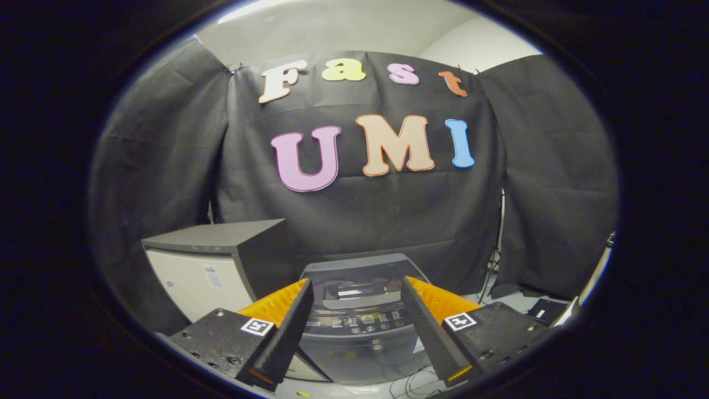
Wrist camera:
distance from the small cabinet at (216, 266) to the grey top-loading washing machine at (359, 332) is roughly 30.5cm
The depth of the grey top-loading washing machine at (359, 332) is 27.9cm.
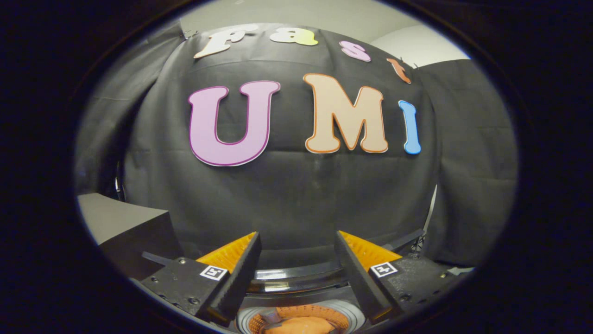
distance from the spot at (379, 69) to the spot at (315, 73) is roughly 41.8cm
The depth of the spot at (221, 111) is 37.3cm.
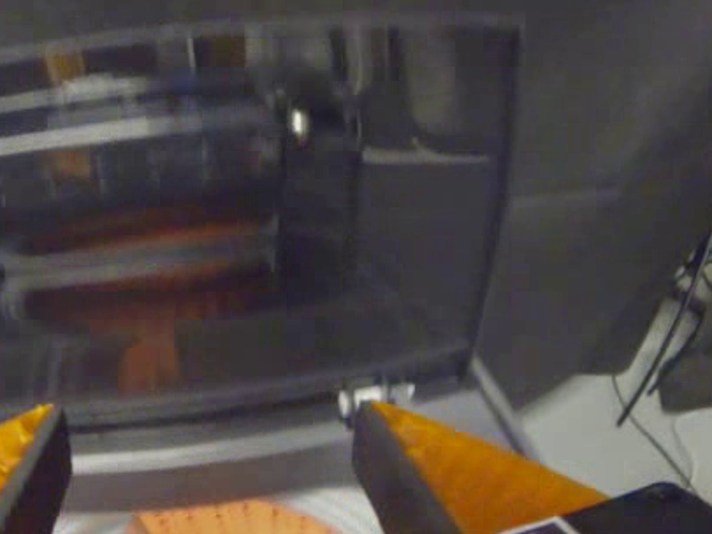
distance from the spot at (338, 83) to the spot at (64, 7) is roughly 23.7cm
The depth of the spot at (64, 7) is 31.5cm.
